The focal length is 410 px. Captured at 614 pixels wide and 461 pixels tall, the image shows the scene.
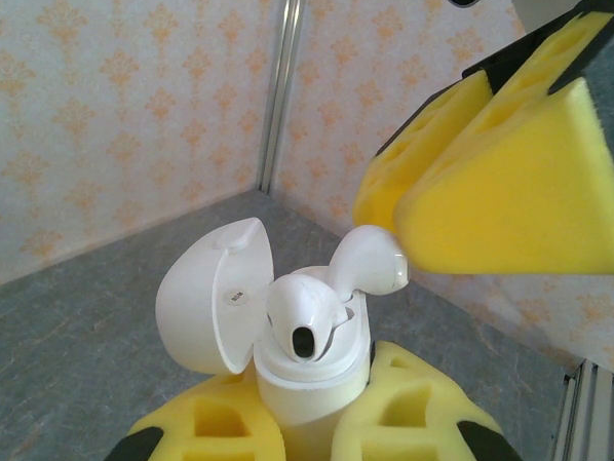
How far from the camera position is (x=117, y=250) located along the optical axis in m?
0.680

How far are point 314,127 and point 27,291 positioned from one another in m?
0.586

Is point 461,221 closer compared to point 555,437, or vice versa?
point 461,221

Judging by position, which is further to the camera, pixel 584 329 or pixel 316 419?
pixel 584 329

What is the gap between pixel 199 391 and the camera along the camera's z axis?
7.4cm

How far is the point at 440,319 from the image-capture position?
2.280ft

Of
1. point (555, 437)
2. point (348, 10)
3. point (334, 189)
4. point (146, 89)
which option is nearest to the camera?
point (555, 437)

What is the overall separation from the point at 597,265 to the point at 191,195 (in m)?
0.807

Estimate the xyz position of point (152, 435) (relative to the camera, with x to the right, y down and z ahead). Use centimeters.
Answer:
(-2.4, 3.2, 6.2)

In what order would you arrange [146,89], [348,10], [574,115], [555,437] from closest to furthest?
1. [574,115]
2. [555,437]
3. [146,89]
4. [348,10]

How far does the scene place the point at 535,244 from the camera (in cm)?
7.2

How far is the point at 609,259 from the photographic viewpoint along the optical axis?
0.225 feet

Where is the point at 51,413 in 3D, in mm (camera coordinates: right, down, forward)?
(-280, 201, 441)

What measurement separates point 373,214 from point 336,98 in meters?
0.746

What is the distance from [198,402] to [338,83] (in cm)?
78.4

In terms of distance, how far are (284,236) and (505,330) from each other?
454 millimetres

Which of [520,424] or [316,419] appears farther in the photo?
[520,424]

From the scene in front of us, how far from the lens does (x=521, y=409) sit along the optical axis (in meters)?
0.570

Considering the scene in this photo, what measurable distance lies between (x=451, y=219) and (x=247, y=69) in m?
0.782

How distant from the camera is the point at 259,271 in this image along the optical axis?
96 mm

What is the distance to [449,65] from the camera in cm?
65.4

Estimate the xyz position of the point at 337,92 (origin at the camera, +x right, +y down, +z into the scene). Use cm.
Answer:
(6.0, -27.2, 79.2)

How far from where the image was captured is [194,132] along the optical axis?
0.748m
